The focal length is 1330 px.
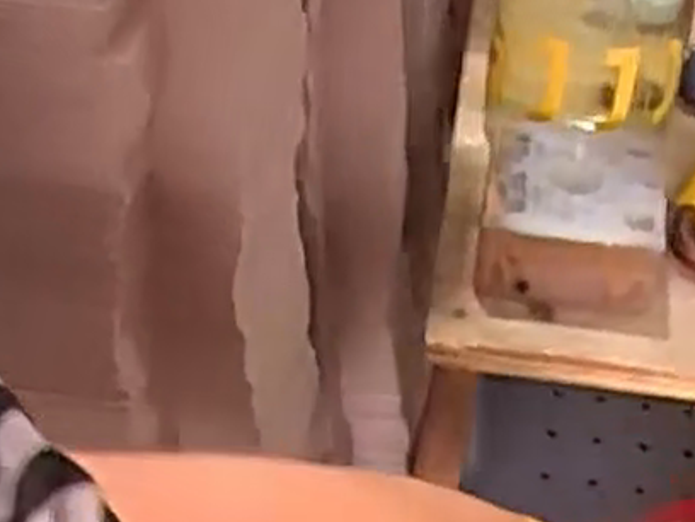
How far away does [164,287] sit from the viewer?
43.0cm

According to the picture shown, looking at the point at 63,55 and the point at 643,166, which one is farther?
the point at 643,166

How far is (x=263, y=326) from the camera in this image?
466 mm

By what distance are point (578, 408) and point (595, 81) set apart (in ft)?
0.603

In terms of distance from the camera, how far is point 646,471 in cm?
71.1

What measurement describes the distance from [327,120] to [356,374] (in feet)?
0.500

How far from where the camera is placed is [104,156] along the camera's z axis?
35.8 cm

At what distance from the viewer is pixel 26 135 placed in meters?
0.357

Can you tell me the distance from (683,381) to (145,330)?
210 millimetres

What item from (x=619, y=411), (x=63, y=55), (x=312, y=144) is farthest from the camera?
(x=619, y=411)

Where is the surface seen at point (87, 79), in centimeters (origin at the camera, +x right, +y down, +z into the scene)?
(-6.5, -4.6, 33.8)

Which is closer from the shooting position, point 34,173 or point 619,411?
point 34,173

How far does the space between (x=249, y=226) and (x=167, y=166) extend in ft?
0.119

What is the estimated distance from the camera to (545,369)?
1.687 ft

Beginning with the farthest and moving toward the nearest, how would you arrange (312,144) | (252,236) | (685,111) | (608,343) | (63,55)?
(685,111)
(312,144)
(608,343)
(252,236)
(63,55)

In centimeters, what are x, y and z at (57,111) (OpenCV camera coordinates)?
(-7.5, -3.9, 34.9)

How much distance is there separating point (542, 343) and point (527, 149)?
0.274ft

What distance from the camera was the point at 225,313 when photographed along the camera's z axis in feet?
1.432

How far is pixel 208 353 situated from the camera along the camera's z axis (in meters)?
0.445

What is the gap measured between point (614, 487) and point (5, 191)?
16.90 inches

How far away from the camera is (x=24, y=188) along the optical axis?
371 mm

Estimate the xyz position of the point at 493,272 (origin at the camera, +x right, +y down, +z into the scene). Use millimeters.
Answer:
(59, 4, 533)

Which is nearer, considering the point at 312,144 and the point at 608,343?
the point at 608,343
